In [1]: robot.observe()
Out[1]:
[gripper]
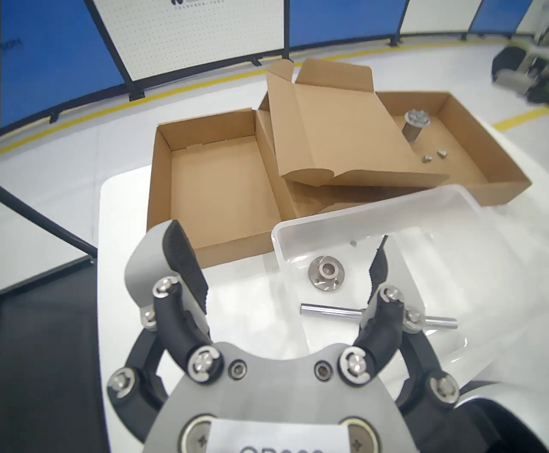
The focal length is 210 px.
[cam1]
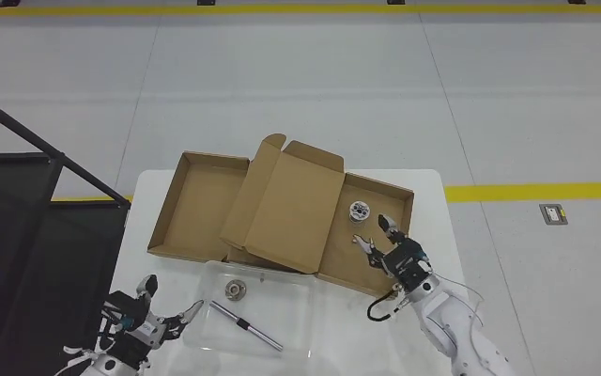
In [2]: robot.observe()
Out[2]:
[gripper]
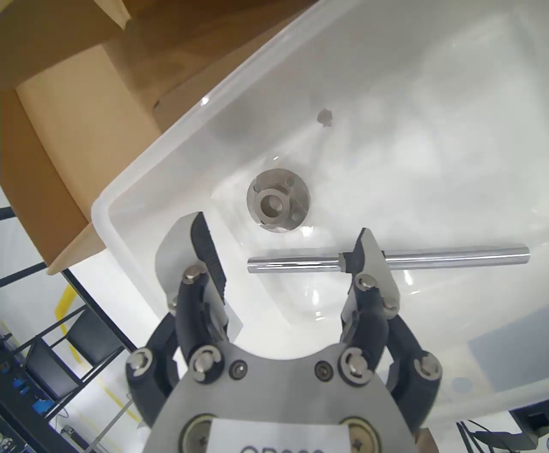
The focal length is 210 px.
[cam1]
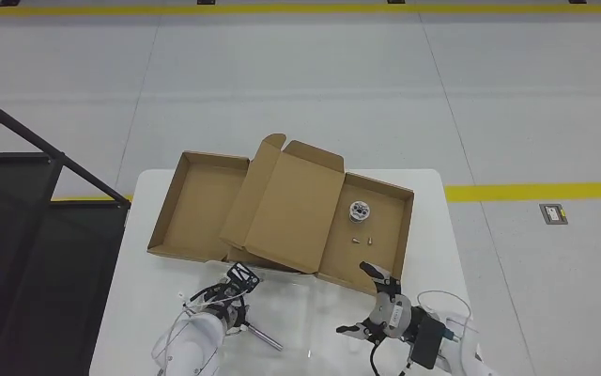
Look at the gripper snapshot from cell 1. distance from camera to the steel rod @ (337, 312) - 0.29 m.
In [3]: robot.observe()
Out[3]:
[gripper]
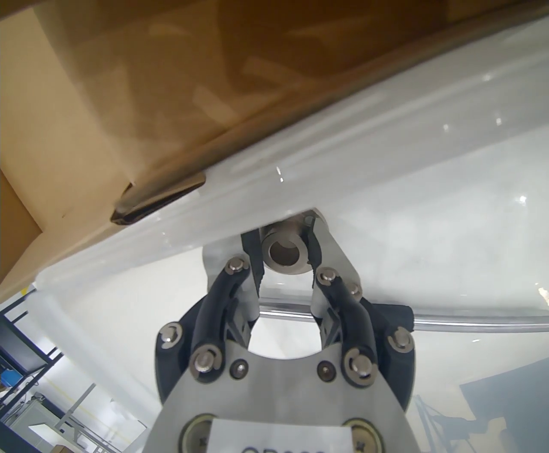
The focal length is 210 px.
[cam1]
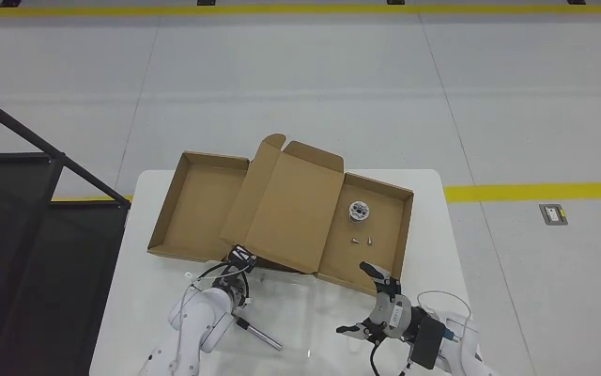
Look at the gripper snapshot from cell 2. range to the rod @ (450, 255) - 0.15 m.
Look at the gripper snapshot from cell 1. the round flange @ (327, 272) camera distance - 0.32 m.
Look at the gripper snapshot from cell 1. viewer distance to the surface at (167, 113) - 1.55 m.
